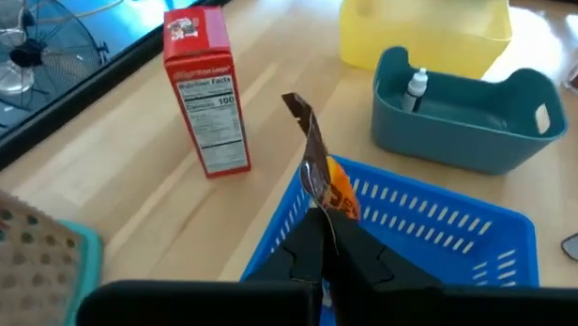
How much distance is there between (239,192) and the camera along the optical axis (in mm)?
272

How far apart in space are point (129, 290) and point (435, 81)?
344 millimetres

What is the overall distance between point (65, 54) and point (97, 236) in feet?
4.957

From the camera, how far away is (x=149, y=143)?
310 millimetres

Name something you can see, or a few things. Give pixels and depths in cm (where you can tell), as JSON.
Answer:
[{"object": "blue tray", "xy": [431, 217], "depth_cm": 21.3}, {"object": "grey-blue tray", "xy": [463, 123]}, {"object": "brown packet", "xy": [320, 175], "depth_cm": 10.5}]

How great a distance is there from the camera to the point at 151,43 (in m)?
0.404

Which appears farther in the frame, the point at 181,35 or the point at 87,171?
the point at 87,171

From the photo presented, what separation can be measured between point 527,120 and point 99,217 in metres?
0.399

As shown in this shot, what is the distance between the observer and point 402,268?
6.4 centimetres

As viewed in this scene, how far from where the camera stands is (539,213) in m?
0.256

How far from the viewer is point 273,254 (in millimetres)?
70

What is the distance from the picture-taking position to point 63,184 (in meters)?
0.278

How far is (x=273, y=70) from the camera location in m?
0.386

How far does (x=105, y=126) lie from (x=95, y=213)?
0.110m

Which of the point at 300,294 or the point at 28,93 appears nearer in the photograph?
the point at 300,294

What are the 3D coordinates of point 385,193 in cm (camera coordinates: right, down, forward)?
(6.9, 2.2, 21.6)

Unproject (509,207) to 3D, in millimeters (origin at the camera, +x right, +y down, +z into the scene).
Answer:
(193, 39, 260)

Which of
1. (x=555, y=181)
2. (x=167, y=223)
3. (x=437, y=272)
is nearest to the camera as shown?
(x=437, y=272)
